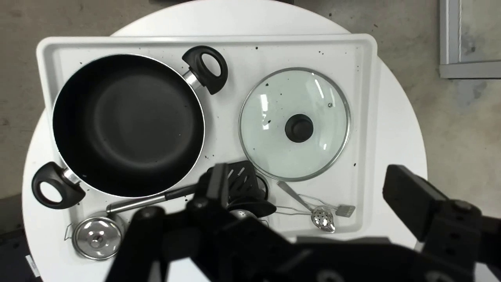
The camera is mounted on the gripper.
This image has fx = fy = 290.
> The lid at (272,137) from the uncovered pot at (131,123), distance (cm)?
30 cm.
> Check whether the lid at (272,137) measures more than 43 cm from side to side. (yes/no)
No.
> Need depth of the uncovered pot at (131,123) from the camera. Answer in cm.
59 cm.
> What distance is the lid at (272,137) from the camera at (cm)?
64 cm.
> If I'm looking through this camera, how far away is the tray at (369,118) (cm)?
65 cm.
